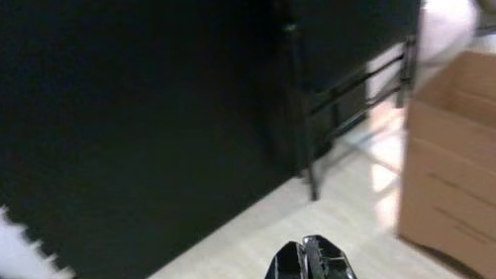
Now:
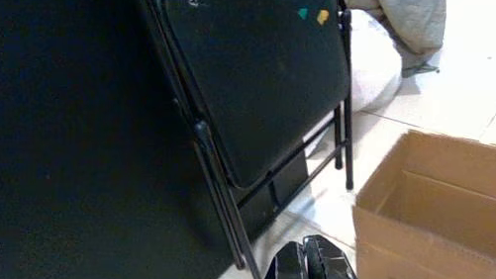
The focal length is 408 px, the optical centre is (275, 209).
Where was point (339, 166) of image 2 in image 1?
[399, 105]
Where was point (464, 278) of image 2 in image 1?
[491, 162]
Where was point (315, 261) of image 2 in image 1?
on the gripper
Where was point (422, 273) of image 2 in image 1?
[457, 162]
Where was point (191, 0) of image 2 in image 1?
out of view
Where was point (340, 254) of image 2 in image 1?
on the gripper
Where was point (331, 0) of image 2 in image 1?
out of view
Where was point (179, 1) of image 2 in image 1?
out of view
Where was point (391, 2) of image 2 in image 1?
out of view
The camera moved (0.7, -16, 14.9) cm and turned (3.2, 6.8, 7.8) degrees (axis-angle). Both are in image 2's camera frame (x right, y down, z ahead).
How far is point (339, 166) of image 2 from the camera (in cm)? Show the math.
In image 1: (399, 105)
Lens distortion: small
Without the rotation = (399, 105) rotated by (-3.2, -6.8, -7.8) degrees = (334, 119)
Parallax in y = 119 - 166 = -47 px
Pixels from centre = 119 - 209 = -90 px
Depth = (focal length * move down - pixels from centre * move ahead) / parallax = (408 * (-16) - (-90) * 14.9) / (-47) = (-6528 - (-1341)) / (-47) = -5187 / (-47) = 110.4 cm
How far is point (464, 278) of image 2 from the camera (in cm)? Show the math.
In image 1: (491, 162)
Lens distortion: small
Without the rotation = (491, 162) rotated by (-3.2, -6.8, -7.8) degrees = (425, 163)
Parallax in y = 163 - 278 = -115 px
Pixels from centre = 163 - 209 = -46 px
Depth = (focal length * move down - pixels from centre * move ahead) / parallax = (408 * (-16) - (-46) * 14.9) / (-115) = (-6528 - (-685.4)) / (-115) = -5842.6 / (-115) = 50.8 cm
